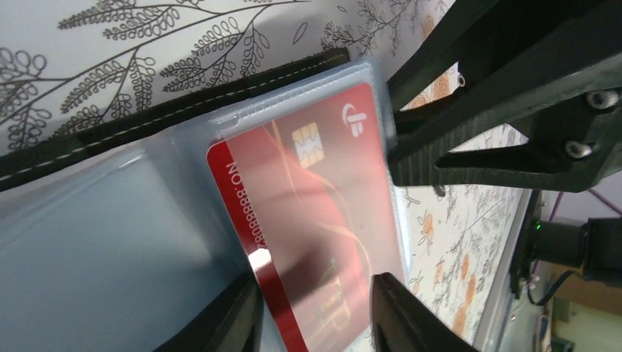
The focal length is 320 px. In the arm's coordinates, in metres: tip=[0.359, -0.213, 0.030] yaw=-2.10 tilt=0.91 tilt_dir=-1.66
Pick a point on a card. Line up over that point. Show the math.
Card: pixel (308, 213)
Going straight down, the gripper lands at: (311, 287)
Error right in the image ≈ -0.002 m
Error up in the image ≈ 0.024 m
Image right, in the arm's axes = (cos(yaw), sin(yaw)) = (cos(-2.10), sin(-2.10)) = (-0.505, -0.863)
Image up, in the arm's axes = (-sin(yaw), cos(yaw)) = (0.863, -0.505)
Move = error right * image right + error up * image up = -0.002 * (-0.505, -0.863) + 0.024 * (0.863, -0.505) = (0.022, -0.010) m
New position = tip + move = (0.359, -0.213) + (0.022, -0.010) = (0.381, -0.223) m
Length of the move = sqrt(0.022^2 + (-0.010)^2) = 0.024 m
Lined up to begin with (within 0.02 m)? 0.024 >= 0.02, so no
